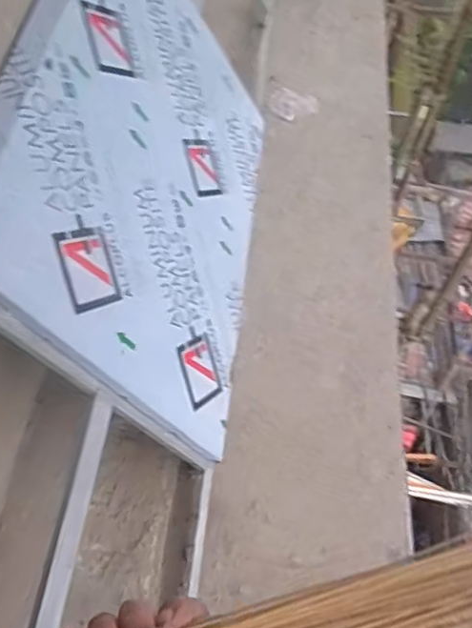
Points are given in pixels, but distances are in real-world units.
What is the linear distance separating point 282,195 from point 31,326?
40.12 inches

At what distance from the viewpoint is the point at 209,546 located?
1382 mm

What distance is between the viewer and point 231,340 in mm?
1578

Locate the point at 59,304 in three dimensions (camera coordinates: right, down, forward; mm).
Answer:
(-300, -16, 1081)

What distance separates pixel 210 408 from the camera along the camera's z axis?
4.644ft

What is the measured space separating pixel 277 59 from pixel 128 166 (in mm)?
1062

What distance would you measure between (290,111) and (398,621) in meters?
1.812

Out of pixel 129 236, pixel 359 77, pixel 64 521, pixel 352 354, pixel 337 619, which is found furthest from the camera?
pixel 359 77

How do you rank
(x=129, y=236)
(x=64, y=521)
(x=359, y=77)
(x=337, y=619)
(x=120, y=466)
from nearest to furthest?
(x=337, y=619)
(x=64, y=521)
(x=129, y=236)
(x=120, y=466)
(x=359, y=77)

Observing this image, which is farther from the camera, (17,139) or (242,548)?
(242,548)

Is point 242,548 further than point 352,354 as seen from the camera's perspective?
No

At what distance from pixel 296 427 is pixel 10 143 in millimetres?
883

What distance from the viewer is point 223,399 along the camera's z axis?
146.2 centimetres

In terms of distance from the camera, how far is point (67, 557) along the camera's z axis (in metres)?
1.016

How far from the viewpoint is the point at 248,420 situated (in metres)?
1.510

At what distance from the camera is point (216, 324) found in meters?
1.515

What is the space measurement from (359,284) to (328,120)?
618 mm

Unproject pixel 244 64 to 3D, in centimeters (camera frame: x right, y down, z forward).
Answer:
(2.9, -89.1, 229.4)

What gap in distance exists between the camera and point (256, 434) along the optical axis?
1498 millimetres

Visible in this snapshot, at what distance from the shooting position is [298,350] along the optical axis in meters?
1.558

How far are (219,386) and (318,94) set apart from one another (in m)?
1.139

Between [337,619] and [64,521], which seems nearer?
[337,619]

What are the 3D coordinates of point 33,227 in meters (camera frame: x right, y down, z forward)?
(-0.332, -0.143, 1.041)
